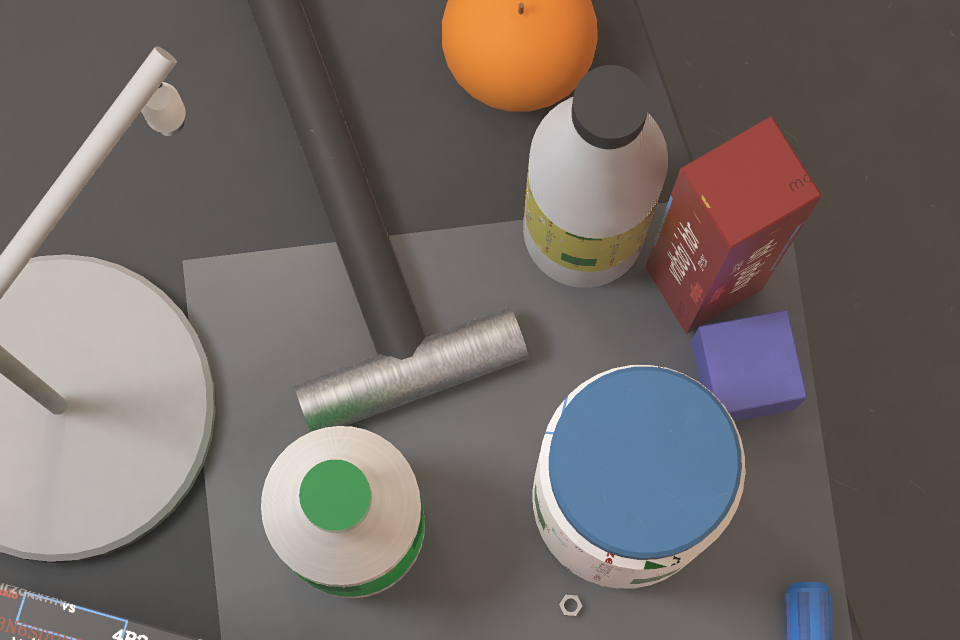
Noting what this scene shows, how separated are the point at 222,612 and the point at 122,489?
0.247ft

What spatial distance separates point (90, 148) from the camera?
88.6 centimetres

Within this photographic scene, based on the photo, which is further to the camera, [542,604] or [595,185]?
[542,604]

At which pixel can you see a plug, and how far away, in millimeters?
(165, 111), 896 millimeters

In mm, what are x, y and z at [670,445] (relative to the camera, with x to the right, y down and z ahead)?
(79, 52, 978)

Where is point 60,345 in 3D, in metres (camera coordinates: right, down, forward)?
(-0.201, 0.012, 1.127)

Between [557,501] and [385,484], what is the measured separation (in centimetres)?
8.0

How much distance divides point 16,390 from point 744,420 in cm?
35.0

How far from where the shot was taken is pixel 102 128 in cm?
88.3

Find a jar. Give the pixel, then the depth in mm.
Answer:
(637,476), 976 mm

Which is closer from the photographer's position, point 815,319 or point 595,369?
point 595,369

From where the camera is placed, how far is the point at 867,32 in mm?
2078

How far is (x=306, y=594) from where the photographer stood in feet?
3.675

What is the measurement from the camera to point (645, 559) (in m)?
0.981

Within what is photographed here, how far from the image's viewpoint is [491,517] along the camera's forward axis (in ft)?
3.696

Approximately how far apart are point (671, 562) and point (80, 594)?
303 millimetres

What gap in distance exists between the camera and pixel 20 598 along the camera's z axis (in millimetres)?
810

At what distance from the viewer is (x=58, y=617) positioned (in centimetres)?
80.9
